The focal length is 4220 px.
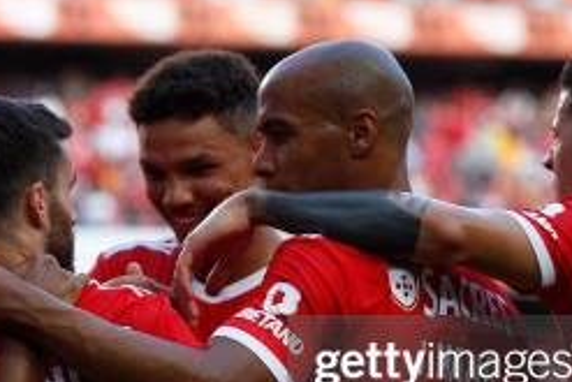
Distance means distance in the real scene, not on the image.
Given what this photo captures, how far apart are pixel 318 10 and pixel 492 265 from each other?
47840 mm

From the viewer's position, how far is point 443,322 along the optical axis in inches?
339

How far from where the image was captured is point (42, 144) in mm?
8061

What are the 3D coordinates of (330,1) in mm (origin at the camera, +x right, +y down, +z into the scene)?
(589, -2544, 56535)

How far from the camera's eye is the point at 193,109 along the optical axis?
33.1 feet

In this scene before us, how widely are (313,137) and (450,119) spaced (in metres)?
48.0

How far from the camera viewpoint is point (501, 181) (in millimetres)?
53703

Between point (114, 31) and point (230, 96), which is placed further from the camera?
point (114, 31)

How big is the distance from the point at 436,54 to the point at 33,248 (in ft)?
165

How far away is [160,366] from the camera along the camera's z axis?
7814mm

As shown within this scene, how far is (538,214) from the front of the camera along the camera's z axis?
8785 millimetres

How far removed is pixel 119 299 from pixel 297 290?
37 centimetres

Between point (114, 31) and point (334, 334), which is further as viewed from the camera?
point (114, 31)

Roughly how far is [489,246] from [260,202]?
556 mm

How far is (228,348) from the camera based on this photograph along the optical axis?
803cm

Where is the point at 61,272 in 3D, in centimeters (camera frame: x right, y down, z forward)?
(-43, 16, 814)

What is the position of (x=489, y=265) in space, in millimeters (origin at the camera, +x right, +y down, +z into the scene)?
(410, 149, 8499)

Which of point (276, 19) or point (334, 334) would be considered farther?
point (276, 19)

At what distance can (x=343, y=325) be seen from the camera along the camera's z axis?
8349 millimetres

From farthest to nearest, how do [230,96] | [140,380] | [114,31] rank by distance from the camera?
[114,31]
[230,96]
[140,380]

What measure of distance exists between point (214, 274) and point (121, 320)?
1.25 meters

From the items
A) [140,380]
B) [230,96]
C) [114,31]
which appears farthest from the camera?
[114,31]

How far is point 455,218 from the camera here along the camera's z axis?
330 inches
